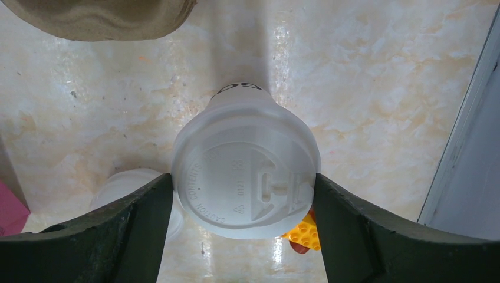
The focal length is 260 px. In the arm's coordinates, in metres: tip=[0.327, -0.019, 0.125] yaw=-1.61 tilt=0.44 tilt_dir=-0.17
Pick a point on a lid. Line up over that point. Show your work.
Lid: at (244, 177)
Spot straight below the gripper: (243, 178)
Error right in the picture ≈ 0.001 m
Error up in the picture ≈ 0.009 m
Picture right, in the arm's axes = (cos(yaw), sin(yaw)) = (cos(-1.61), sin(-1.61)) = (-0.039, -0.999)
Picture up, in the arm's axes = (-sin(yaw), cos(yaw)) = (0.999, -0.039)
Move = error right × picture right + error up × picture up = 0.001 × (-0.039, -0.999) + 0.009 × (0.999, -0.039) = (0.009, -0.001) m
Goal = tip + move = (0.327, -0.019) + (0.009, -0.001) = (0.336, -0.020) m
Distance to move = √(0.009² + (-0.001)²) = 0.009 m
Lined up before moving (within 0.02 m)? 0.009 < 0.02, so yes
